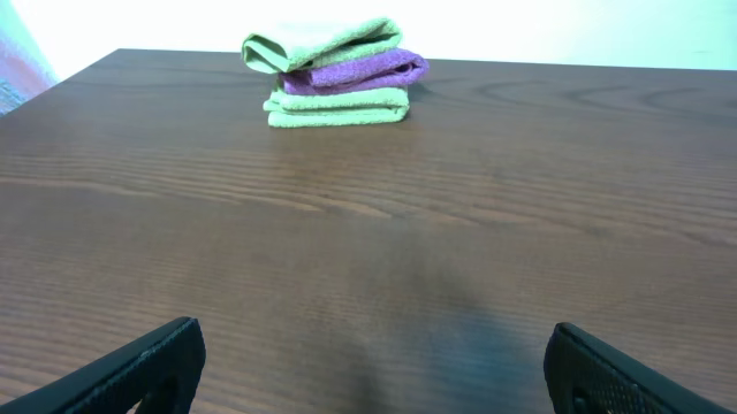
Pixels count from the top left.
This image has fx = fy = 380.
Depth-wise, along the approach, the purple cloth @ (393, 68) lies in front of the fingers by three hundred sixty-eight millimetres.
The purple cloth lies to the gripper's right.
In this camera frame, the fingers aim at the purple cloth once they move up.
